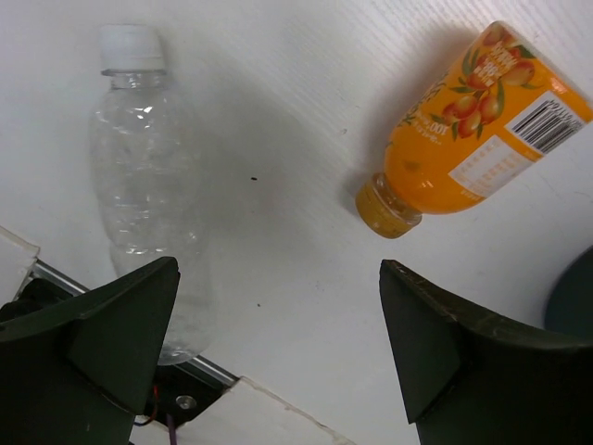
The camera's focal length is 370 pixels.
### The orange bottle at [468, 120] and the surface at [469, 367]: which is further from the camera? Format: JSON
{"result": "orange bottle at [468, 120]"}

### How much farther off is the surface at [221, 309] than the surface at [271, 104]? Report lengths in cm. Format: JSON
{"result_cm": 8.4}

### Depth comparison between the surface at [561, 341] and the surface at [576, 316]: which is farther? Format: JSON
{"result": "surface at [576, 316]"}

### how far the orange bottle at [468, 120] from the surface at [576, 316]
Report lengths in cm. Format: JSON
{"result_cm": 20.9}

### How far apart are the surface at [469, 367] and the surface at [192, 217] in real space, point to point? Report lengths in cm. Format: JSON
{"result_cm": 22.5}

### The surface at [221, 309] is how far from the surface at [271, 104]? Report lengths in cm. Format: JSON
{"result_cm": 17.4}

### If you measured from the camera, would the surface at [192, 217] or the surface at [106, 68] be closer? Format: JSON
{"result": "surface at [106, 68]"}

